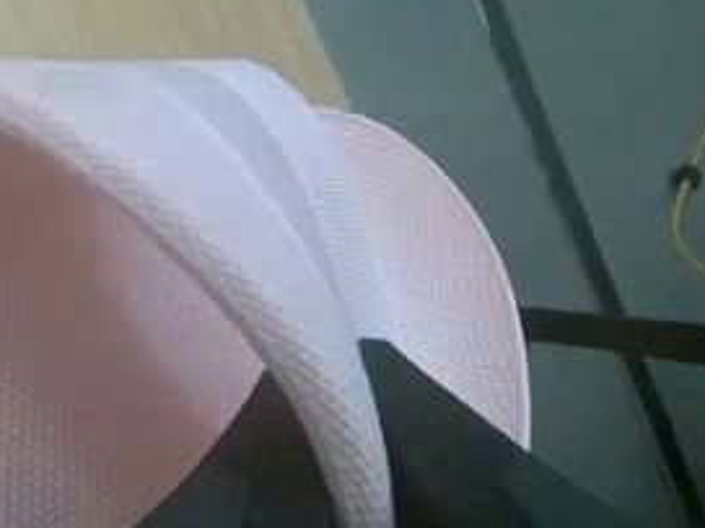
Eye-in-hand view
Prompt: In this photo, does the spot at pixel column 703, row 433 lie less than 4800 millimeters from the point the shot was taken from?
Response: yes

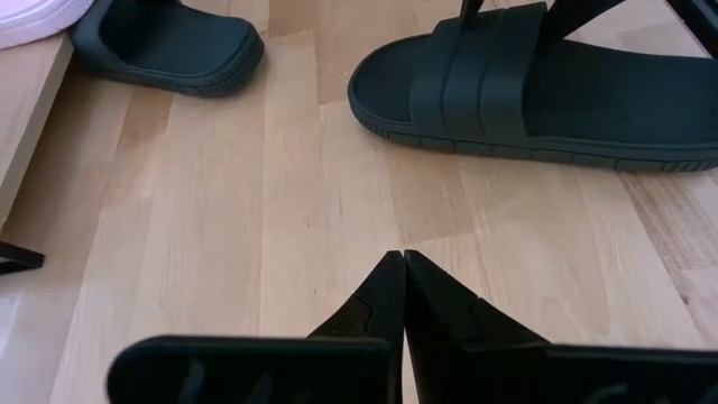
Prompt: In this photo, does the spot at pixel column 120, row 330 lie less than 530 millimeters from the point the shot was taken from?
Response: yes

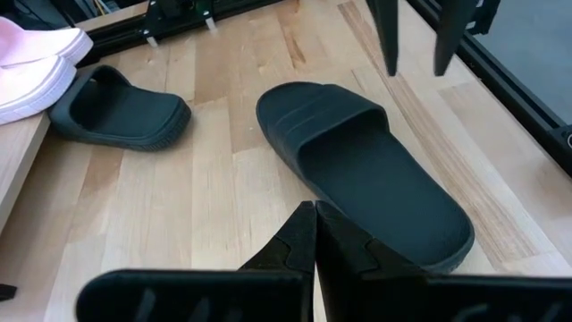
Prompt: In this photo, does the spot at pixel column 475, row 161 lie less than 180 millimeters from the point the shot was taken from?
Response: no

